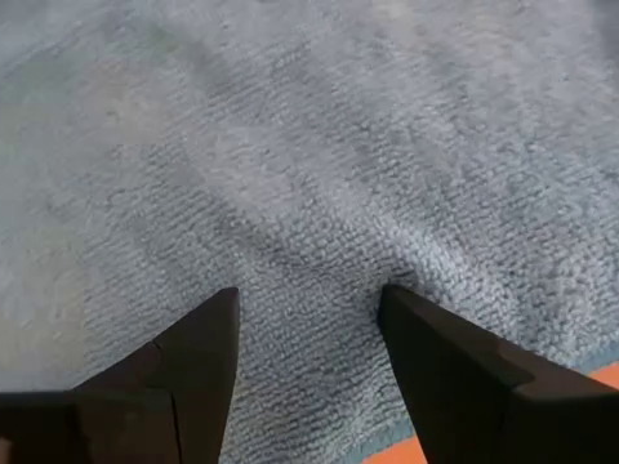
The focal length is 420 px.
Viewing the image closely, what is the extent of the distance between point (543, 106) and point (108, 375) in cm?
10.5

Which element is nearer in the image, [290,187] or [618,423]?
[618,423]

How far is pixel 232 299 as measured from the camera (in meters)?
0.095

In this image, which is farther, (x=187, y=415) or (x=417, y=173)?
(x=417, y=173)

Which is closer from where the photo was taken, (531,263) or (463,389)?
(463,389)

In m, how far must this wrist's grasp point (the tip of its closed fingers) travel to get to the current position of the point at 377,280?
0.019

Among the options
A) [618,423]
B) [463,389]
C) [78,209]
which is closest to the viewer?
[618,423]

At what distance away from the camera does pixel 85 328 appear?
9.5 cm

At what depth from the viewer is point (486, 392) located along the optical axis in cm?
6.5

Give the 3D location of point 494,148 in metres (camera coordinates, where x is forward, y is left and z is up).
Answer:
(0.100, -0.042, 0.019)

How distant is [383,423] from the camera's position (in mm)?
101

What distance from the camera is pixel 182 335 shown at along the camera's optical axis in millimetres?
75

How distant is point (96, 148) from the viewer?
0.096m

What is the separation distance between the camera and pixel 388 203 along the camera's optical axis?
99 mm

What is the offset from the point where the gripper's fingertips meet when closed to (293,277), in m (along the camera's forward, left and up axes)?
(-0.010, 0.005, 0.008)

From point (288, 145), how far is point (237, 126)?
0.042 feet

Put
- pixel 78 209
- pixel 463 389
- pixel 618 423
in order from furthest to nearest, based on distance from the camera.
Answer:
pixel 78 209
pixel 463 389
pixel 618 423

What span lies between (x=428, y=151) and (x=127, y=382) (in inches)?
3.12

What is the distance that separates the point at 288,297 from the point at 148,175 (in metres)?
0.044

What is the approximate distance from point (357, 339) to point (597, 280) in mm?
56

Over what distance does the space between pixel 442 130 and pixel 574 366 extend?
63 mm

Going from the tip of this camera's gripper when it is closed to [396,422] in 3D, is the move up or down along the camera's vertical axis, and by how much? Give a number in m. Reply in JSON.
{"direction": "down", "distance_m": 0.027}

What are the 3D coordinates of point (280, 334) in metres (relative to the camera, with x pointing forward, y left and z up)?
(0.100, 0.007, -0.025)

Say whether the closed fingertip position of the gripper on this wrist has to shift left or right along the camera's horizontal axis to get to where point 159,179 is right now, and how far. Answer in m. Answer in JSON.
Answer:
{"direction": "left", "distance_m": 0.037}

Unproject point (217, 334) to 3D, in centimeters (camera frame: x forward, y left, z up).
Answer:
(8.0, 1.8, -2.0)

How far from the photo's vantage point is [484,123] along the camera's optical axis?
100 millimetres

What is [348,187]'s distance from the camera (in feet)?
0.325
